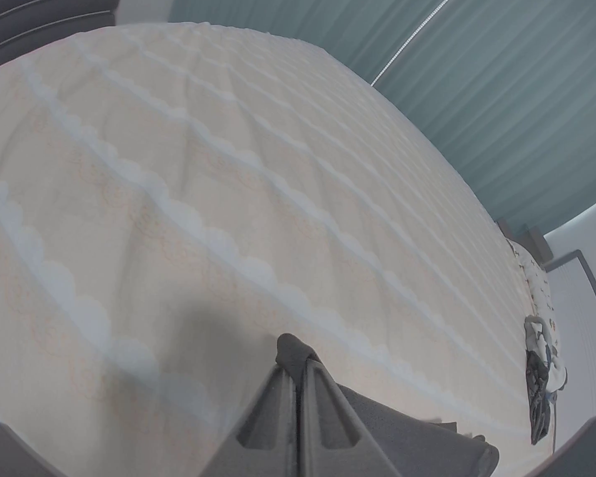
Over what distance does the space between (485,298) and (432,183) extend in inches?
11.42

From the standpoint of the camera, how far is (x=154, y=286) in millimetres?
94

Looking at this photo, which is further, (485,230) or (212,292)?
(485,230)

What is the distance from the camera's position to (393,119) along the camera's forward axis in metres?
0.630

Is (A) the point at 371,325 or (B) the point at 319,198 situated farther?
(B) the point at 319,198

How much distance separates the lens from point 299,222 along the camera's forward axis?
0.167 metres

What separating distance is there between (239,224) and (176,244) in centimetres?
4.2

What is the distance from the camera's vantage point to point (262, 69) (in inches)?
12.28

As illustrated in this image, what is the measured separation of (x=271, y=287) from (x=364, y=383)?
93mm

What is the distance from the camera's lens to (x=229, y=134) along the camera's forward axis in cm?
18.0

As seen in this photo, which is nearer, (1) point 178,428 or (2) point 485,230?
(1) point 178,428

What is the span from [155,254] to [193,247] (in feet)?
0.070

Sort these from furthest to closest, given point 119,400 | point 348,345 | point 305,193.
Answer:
point 305,193, point 348,345, point 119,400

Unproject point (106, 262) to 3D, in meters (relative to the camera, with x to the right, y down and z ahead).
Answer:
(-0.096, 0.010, 0.085)

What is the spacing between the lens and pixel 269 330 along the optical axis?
0.114 meters

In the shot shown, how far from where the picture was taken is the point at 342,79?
0.595m

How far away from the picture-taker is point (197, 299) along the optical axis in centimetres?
10.2

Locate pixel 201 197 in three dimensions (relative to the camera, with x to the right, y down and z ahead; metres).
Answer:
(-0.063, -0.027, 0.133)

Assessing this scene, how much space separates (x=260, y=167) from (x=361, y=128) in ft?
0.974

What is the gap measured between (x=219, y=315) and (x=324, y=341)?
6.8 centimetres

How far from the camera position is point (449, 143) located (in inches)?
44.87

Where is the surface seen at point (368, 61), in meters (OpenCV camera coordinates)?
(0.410, -1.039, 1.027)

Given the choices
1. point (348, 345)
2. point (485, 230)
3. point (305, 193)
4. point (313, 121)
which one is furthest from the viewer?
point (485, 230)
